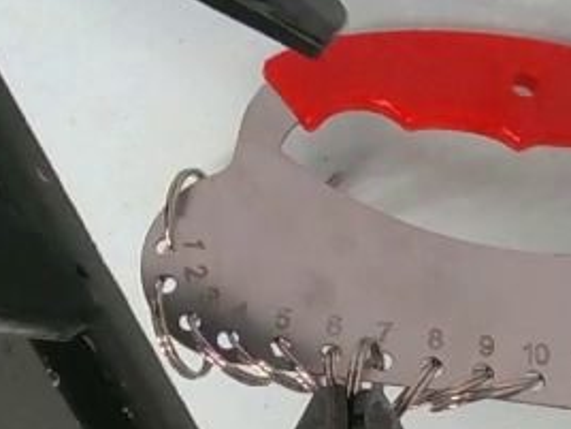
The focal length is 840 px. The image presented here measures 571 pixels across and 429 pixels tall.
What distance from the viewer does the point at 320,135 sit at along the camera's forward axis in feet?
0.75

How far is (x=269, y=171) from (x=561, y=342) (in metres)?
0.07

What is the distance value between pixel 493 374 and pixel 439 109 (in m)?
0.07

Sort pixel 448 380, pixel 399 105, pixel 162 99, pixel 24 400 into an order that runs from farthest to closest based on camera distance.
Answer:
pixel 24 400 > pixel 162 99 > pixel 399 105 > pixel 448 380

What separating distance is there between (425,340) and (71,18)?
148 millimetres

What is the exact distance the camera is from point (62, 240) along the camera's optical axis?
0.28 meters

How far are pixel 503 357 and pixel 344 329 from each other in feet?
0.10

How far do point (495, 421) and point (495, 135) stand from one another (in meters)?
0.09

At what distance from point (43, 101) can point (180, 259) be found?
0.359ft

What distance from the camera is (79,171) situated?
262 millimetres

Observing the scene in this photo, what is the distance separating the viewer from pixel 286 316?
164 mm

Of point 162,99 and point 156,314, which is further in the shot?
point 162,99

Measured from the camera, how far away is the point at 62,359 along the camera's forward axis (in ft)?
0.96

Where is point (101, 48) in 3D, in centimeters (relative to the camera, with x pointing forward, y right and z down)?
(24.7, -5.2, -4.6)

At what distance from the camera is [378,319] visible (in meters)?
0.16

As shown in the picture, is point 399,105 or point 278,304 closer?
point 278,304

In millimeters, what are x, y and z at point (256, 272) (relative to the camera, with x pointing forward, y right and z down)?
(169, -6, 12)

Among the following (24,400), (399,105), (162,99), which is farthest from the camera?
(24,400)

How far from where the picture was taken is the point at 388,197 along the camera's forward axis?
22.7 cm

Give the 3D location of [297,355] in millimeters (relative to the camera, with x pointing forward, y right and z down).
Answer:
(160, 2, 27)

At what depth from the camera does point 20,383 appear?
0.970ft

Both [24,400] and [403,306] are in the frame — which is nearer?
[403,306]

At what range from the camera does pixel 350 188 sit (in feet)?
0.76
